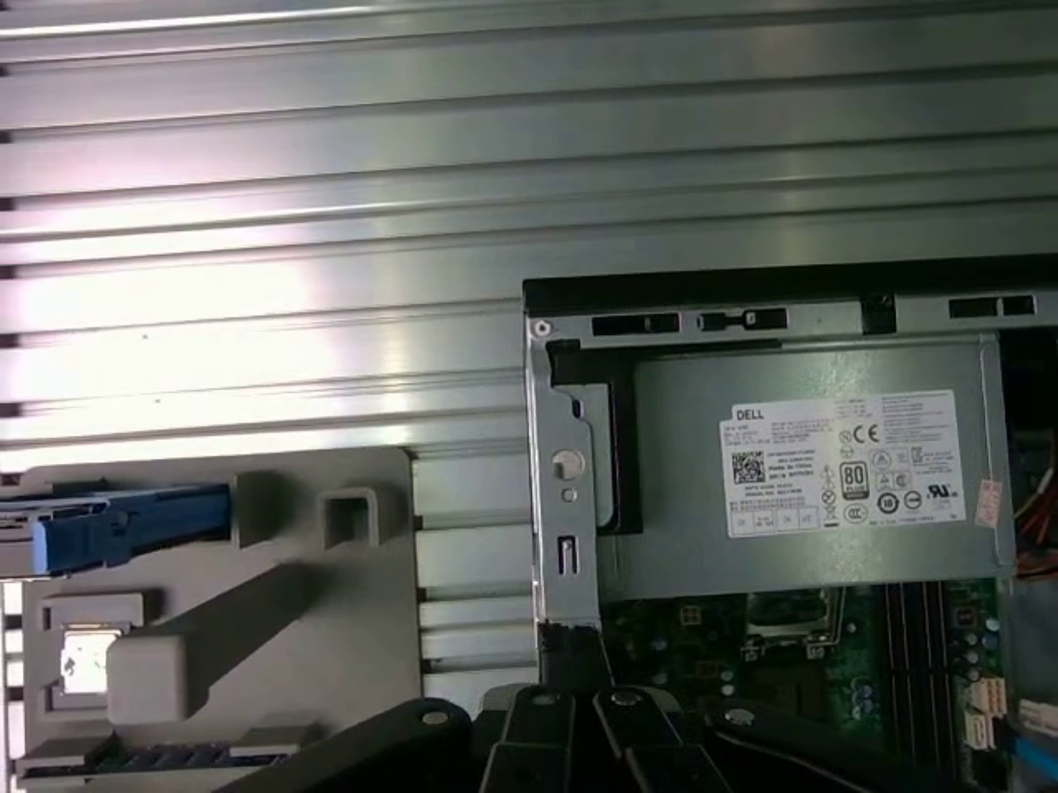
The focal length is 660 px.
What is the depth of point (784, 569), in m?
0.208
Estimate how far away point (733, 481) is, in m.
0.209
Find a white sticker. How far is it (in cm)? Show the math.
Location: (868, 461)
Opposite edges: (724, 472), (958, 455)
Apparent size = √((958 - 724)² + (472 - 455)²) = 235 px
Real size ≈ 7.7 cm
Depth = focal length · real size / apparent size = 660 · 7.7 / 235 = 21.6 cm
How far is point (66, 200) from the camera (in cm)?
37.4
